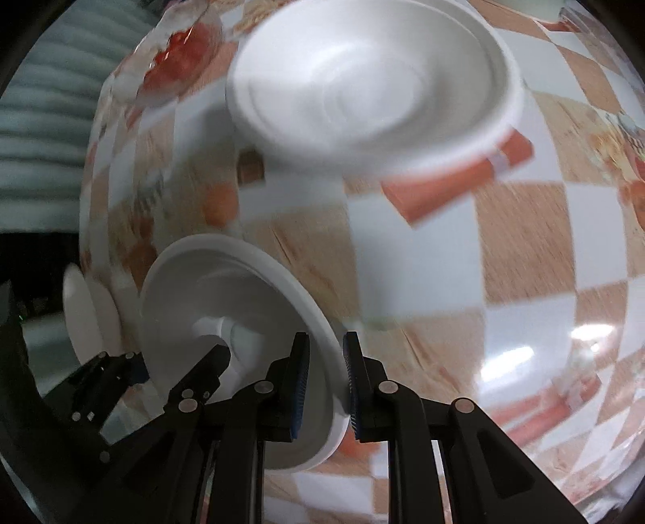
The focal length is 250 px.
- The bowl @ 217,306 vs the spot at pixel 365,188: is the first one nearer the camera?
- no
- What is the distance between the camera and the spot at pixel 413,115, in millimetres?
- approx. 108 mm
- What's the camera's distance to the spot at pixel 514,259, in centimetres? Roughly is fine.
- approx. 11 cm
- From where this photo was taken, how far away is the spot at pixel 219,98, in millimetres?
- approx. 143 mm
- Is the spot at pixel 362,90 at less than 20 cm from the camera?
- yes
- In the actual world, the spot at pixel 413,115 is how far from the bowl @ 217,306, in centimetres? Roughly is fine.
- approx. 16 cm
